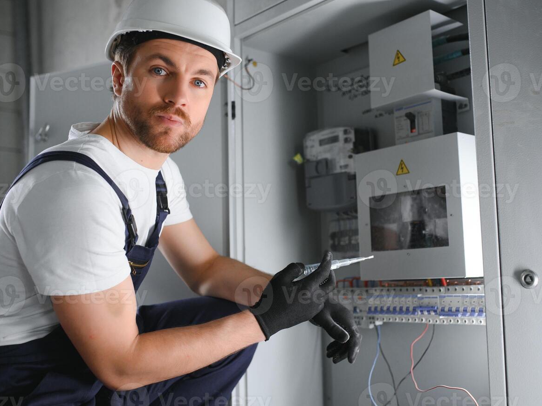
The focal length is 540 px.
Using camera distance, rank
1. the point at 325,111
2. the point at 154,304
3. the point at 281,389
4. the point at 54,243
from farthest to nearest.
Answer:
the point at 325,111, the point at 281,389, the point at 154,304, the point at 54,243

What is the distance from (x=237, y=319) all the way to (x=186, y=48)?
0.77 meters

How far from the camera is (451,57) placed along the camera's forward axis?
204cm

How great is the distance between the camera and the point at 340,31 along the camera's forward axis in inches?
86.6

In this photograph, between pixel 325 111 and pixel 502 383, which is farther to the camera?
pixel 325 111

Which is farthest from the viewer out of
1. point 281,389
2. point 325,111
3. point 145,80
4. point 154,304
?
point 325,111

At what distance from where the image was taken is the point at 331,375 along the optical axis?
245 cm

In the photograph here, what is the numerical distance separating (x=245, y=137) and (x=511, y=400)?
1.39m

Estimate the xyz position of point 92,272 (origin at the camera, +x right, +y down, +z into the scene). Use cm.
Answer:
(-40, 15, 121)

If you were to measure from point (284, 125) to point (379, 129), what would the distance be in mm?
427

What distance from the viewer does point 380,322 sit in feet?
6.90

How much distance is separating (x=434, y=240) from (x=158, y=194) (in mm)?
932

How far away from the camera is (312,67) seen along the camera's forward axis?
8.62ft

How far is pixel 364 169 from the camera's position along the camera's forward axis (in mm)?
2043

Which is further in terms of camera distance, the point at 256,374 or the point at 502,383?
the point at 256,374

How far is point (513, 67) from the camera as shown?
136 cm

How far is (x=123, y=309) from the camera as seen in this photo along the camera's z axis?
1243mm

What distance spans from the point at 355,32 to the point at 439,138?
66cm

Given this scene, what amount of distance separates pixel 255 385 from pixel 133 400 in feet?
2.18

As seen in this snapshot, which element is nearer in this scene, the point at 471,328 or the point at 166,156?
the point at 166,156

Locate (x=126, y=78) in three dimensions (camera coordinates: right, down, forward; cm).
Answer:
(-41, -36, 156)

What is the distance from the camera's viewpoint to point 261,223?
2.25 m

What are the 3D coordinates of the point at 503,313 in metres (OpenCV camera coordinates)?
(0.57, 0.27, 1.32)
